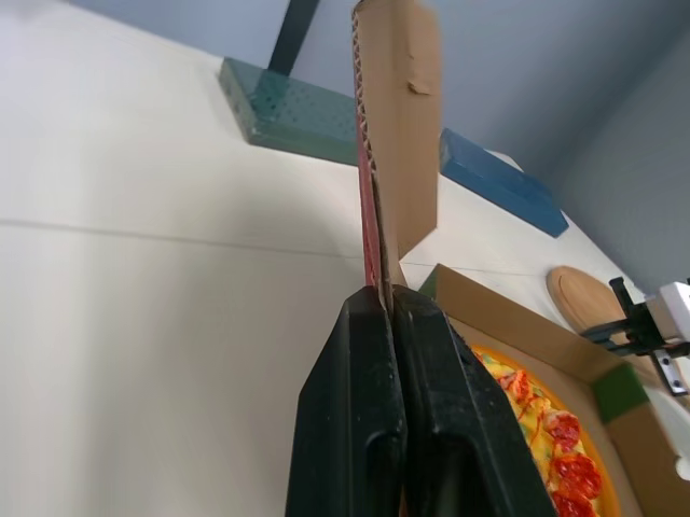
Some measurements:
Input: Judging by depth only, is the point at (86, 422) nearer to the viewer than the point at (253, 166)? Reply YES or NO.
Output: YES
Input: Would the point at (80, 423) be farther from the viewpoint than the point at (364, 376)? Reply YES or NO.
Output: YES
Input: Looking at this photo, what's the depth of the point at (537, 280), in centimeters?
Output: 58.6
Input: how about the point at (661, 316), is it farther than 17 cm from the camera
Reply YES or NO.
Output: YES
Input: How far off is the point at (82, 334) from whoever took this picture, in centimeters?
Output: 23.3
